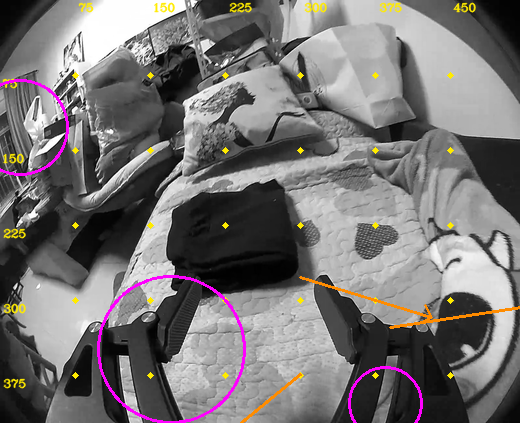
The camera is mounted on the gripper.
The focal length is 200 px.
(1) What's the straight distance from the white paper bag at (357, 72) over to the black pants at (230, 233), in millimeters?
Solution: approx. 548 mm
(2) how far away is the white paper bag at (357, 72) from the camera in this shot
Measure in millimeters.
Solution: approx. 381 mm
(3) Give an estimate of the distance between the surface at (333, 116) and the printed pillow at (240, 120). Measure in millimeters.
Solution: approx. 331 mm
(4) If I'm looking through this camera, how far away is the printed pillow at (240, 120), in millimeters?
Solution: approx. 468 mm
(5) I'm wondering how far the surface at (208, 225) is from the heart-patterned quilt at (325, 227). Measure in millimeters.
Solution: approx. 192 mm
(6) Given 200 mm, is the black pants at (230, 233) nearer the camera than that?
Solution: no
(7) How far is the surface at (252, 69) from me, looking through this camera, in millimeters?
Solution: approx. 680 mm
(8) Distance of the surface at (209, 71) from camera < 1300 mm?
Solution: yes
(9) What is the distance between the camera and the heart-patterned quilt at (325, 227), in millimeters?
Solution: approx. 326 mm
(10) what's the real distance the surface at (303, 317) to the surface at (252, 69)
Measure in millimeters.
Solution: approx. 915 mm
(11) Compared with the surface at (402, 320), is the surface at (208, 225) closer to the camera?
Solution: no
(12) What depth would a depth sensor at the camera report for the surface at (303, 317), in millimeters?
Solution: approx. 223 mm
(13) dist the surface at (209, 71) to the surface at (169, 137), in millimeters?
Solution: approx. 395 mm
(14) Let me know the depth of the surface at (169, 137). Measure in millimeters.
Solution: approx. 832 mm
